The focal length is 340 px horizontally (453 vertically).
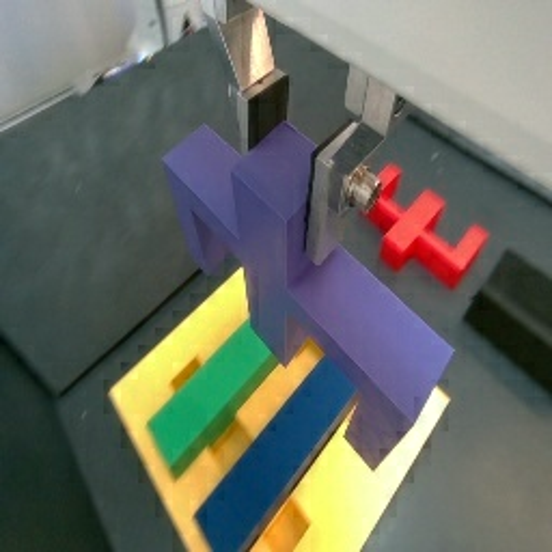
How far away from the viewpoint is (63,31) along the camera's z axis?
2.249 feet

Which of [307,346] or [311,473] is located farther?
[307,346]

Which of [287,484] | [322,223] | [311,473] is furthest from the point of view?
[311,473]

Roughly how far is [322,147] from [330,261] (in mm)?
50

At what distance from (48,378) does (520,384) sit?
526mm

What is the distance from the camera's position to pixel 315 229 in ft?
0.428

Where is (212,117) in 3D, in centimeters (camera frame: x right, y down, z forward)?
(-7.8, -16.5, 46.0)

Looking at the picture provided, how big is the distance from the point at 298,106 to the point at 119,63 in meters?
0.380

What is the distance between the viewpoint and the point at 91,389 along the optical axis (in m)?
0.388

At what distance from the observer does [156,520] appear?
32.0cm

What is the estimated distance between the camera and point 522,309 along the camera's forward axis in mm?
409

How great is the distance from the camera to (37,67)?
2.226 ft

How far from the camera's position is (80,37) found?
2.336ft

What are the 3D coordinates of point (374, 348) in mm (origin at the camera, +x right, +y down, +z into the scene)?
(43, 22, 139)

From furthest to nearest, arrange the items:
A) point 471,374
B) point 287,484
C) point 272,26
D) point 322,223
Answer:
point 272,26 > point 471,374 > point 287,484 > point 322,223

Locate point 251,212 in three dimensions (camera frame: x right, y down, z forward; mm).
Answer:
(-8, -21, 141)

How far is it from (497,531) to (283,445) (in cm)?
21.3

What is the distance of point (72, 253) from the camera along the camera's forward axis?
382mm

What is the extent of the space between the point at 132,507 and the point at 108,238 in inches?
8.84

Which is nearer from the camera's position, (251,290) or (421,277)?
(251,290)

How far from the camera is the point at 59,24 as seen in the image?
0.675m

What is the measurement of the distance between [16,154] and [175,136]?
0.173 m

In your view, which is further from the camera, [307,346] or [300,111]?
[300,111]
